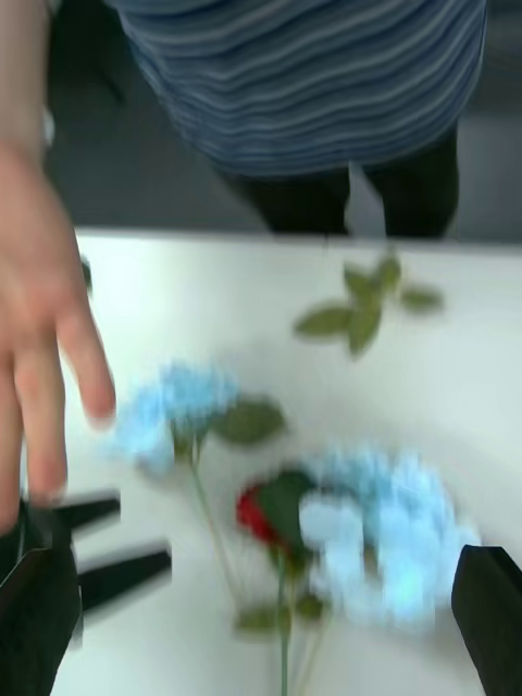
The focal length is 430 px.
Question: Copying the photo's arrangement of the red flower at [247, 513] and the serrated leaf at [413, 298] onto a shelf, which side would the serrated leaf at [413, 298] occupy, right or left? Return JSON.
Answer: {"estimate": "right"}

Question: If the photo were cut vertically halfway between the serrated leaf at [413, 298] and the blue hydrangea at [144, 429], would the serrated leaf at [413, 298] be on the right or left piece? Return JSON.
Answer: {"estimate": "right"}

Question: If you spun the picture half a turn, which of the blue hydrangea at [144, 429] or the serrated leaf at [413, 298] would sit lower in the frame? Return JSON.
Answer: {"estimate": "the serrated leaf"}

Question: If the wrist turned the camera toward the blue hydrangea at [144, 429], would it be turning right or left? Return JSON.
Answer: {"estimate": "left"}

